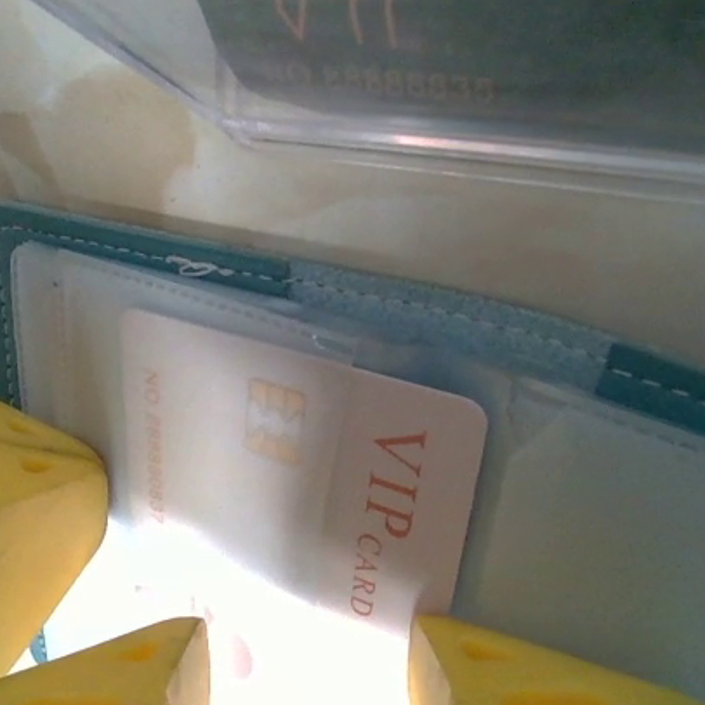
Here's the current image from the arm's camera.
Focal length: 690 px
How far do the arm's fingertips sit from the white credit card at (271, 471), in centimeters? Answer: The fingertips are 2.5 centimeters from the white credit card at (271, 471).
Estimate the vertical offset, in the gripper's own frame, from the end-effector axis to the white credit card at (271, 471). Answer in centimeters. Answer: The up/down move of the end effector in its own frame that lines it up with the white credit card at (271, 471) is 2.0 centimeters up.
